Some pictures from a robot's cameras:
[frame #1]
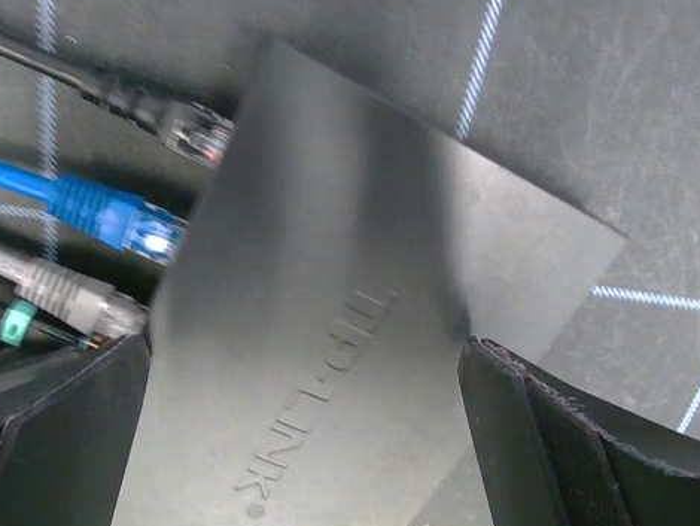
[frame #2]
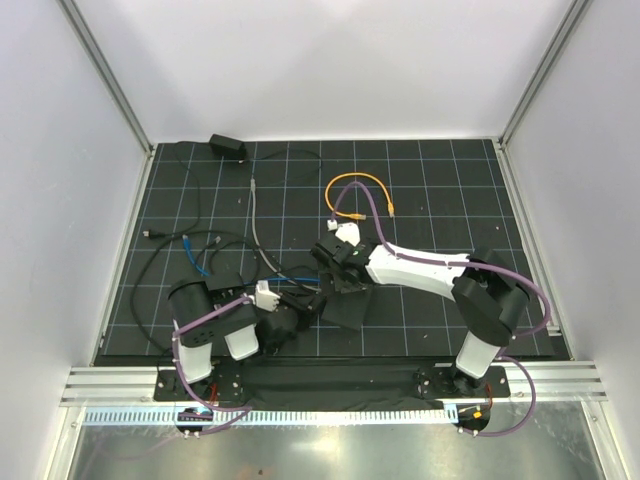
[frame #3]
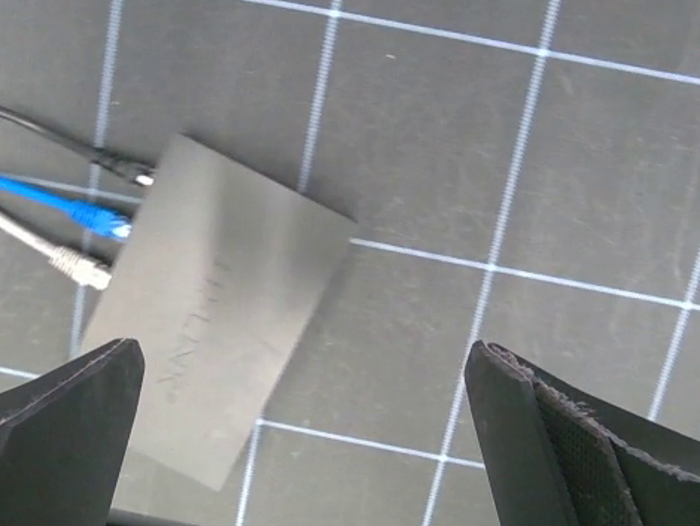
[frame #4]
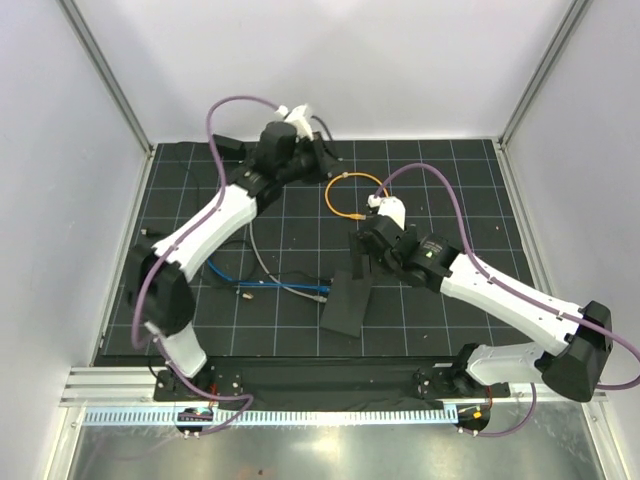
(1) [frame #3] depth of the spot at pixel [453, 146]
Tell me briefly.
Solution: The distance between the lens and the spot at pixel [453, 146] is 30.0 cm.
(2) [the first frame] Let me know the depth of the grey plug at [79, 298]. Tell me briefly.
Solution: The camera is separated from the grey plug at [79, 298] by 15.2 cm.
